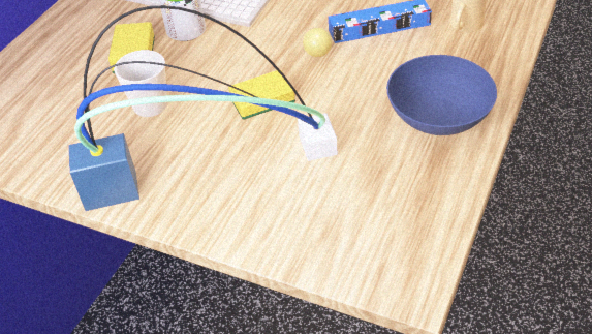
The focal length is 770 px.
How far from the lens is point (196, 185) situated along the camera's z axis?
50.91 inches

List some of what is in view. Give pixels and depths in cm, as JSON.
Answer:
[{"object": "ball", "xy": [317, 42], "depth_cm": 146.2}, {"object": "box", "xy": [379, 21], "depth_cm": 151.3}, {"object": "mug", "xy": [468, 6], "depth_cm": 148.2}]

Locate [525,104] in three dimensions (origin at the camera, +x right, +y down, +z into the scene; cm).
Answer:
(78.5, -21.1, 258.9)

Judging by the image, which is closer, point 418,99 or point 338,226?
point 338,226

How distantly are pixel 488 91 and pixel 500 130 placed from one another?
0.238ft

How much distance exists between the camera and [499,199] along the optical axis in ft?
7.596

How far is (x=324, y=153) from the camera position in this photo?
1308 mm

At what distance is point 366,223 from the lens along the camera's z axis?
121.2 centimetres

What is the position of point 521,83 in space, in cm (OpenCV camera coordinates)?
(42.1, -15.6, 141.3)

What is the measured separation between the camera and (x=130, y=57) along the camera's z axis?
1.398 meters

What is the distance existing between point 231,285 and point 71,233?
460mm

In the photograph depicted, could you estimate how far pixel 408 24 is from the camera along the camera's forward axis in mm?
1535

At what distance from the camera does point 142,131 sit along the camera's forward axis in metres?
1.391

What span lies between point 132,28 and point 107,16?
13.1 centimetres

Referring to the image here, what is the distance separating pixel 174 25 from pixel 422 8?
49.8cm

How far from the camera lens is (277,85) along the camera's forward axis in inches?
55.38
